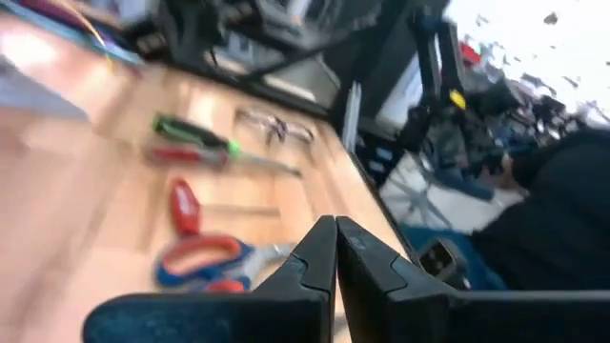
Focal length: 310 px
From the viewpoint of this photo, the red tool handle at column 185, row 208 is 29 cm away.
